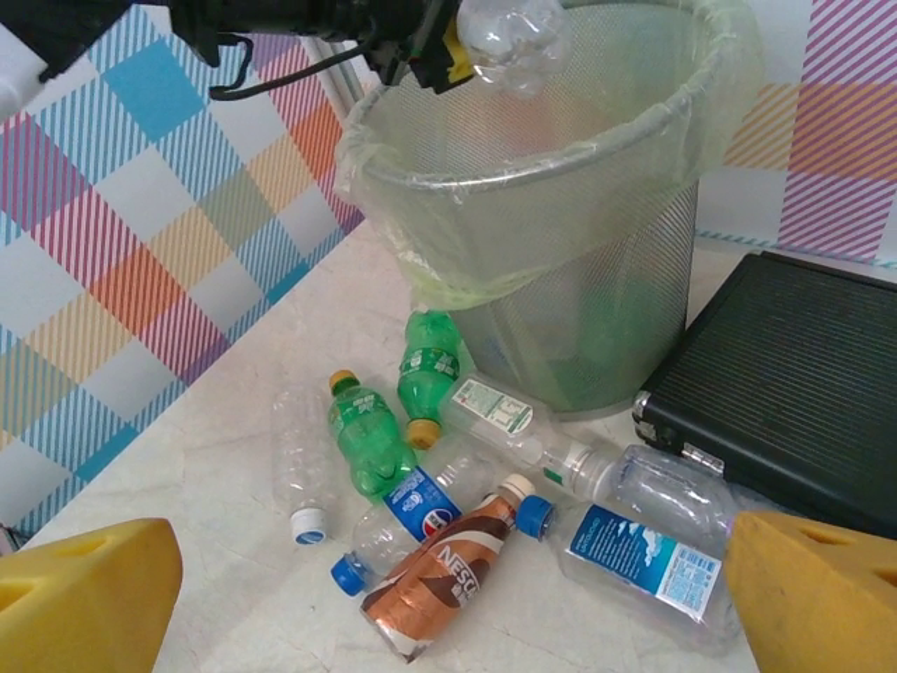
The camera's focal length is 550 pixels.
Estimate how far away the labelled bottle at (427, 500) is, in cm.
44.8
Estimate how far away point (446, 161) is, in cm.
52.3
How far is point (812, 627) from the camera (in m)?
0.073
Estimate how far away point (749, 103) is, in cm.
36.0
